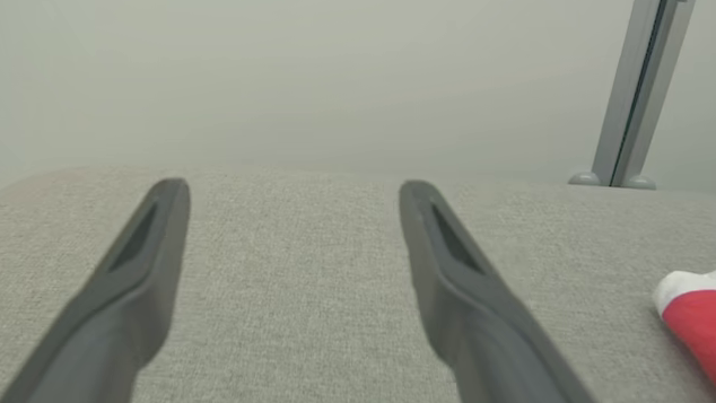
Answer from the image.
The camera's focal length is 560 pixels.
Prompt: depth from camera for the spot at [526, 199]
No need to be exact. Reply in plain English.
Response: The estimated depth of the spot at [526, 199] from the camera is 44 centimeters.

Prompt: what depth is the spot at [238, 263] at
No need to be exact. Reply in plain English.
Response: The spot at [238, 263] has a depth from the camera of 34 centimeters.

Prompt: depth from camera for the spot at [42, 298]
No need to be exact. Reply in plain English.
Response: Looking through the camera, the spot at [42, 298] is about 31 centimeters away.

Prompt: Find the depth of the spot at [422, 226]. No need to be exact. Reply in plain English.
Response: Relative to the camera, the spot at [422, 226] sits at a depth of 9 centimeters.

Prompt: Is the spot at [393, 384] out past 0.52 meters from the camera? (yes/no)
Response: no

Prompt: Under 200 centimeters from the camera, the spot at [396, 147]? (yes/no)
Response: yes

